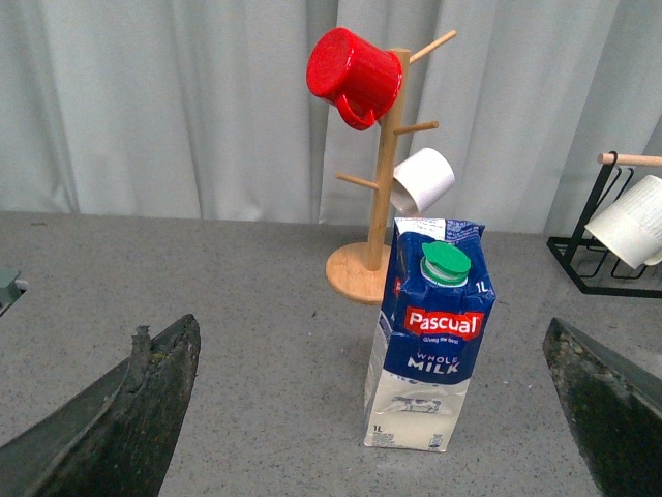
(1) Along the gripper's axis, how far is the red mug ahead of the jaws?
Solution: Roughly 33.2 cm ahead of the tips.
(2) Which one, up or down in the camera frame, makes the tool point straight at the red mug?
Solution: Move up in the image.
